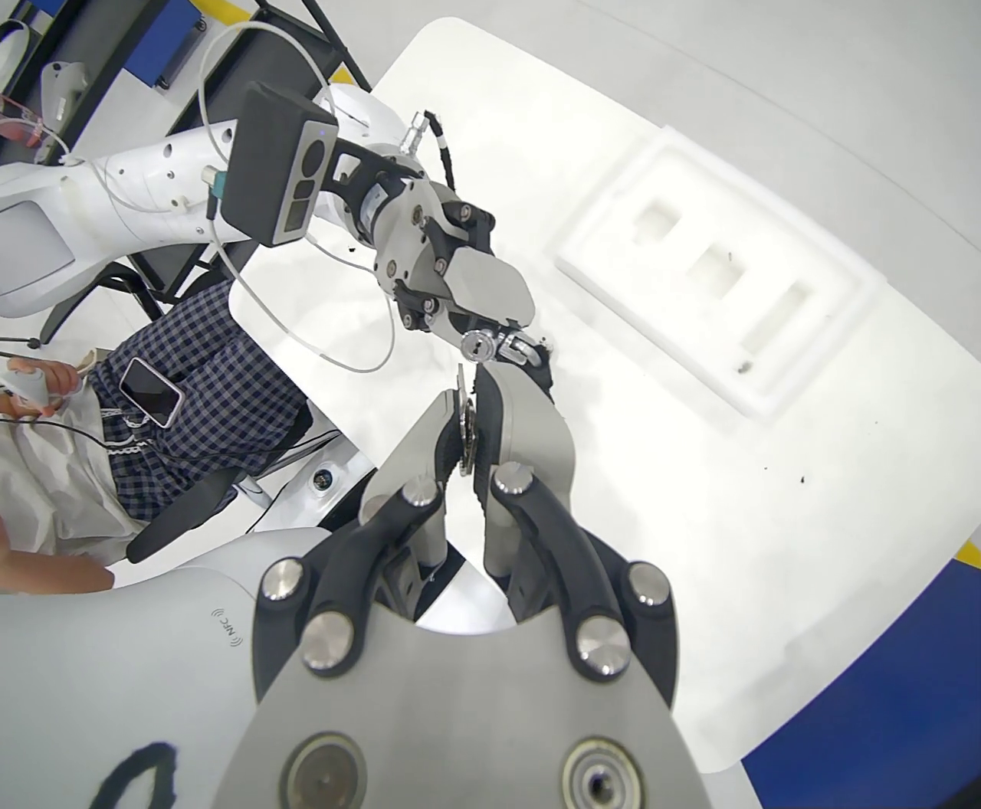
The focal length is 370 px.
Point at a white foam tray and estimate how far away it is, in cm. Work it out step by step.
Location: (703, 260)
Opposite edges: (607, 182), (829, 357)
Size in the image = √((829 - 607)² + (357 - 182)²) = 283 px
Physical size ≈ 32.8 cm
Distance = focal length · physical size / size in the image = 370 · 32.8 / 283 = 42.9 cm
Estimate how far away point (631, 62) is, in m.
1.063
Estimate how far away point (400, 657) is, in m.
0.057
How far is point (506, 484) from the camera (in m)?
0.080
